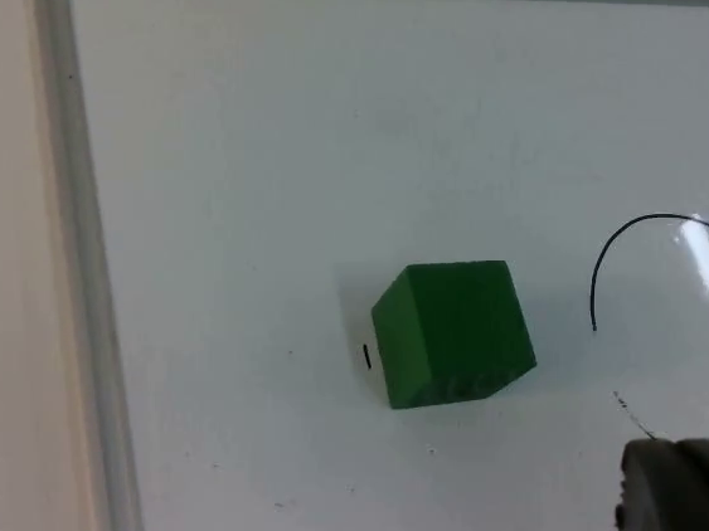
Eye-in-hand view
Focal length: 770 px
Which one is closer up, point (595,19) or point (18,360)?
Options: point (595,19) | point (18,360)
point (18,360)
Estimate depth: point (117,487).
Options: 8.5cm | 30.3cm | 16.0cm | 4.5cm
30.3cm
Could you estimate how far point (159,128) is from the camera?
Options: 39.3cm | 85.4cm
39.3cm
